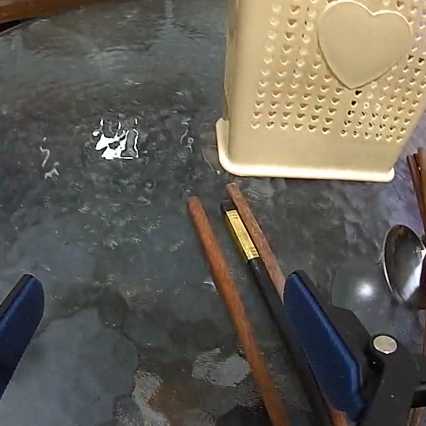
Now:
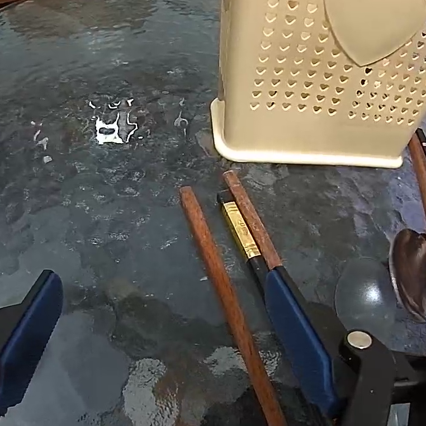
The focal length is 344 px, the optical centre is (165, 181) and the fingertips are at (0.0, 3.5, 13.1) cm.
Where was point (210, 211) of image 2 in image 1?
[214, 219]
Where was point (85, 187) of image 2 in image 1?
[100, 196]
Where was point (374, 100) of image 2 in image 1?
[364, 119]
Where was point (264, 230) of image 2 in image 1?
[263, 236]
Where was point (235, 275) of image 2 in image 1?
[236, 275]
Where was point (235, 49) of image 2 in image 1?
[238, 75]
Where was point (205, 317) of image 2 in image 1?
[209, 315]
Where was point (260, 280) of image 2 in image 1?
[259, 280]
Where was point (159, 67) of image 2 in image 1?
[168, 88]
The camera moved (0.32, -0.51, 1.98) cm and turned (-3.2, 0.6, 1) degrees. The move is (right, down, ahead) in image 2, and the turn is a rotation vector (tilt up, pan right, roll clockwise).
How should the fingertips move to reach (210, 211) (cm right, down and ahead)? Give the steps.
Same point in image 1: (214, 219)
Lens distortion: small
Corrected for the turn = (214, 219) rotated by (3.2, -0.6, -1) degrees = (211, 199)
Parallax in y = 199 - 211 = -12 px
Pixels from centre = 199 - 181 = 18 px
Depth = (focal length · move down - pixels from centre · move ahead) / parallax = (344 · (-0.51) - 18 · 1.98) / (-12) = (-175.44 - 35.64) / (-12) = -211.08 / (-12) = 17.6 cm
Right of the camera = (x - centre x) · depth / focal length = (210 - 165) · 17.6 / 344 = 2.3 cm
Down from the camera = (y - centre y) · depth / focal length = (211 - 181) · 17.6 / 344 = 1.5 cm
From the fingertips = (right, down, depth) - fingertips = (2.3, 1.5, 17.6) - (0.0, 3.5, 13.1) = (2.3, -2.0, 4.5) cm
If I closed now, would that point be between the fingertips? no
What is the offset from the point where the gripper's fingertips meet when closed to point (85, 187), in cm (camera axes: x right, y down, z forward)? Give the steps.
Same point in image 1: (100, 196)
Lens distortion: too large to triangulate
Estimated depth ≈ 18.8 cm
Right of the camera = (x - centre x) · depth / focal length = (85 - 165) · 18.8 / 344 = -4.4 cm
Down from the camera = (y - centre y) · depth / focal length = (187 - 181) · 18.8 / 344 = 0.3 cm
From the fingertips = (right, down, depth) - fingertips = (-4.4, 0.3, 18.8) - (0.0, 3.5, 13.1) = (-4.4, -3.2, 5.7) cm
If I closed now, would that point be between the fingertips? no
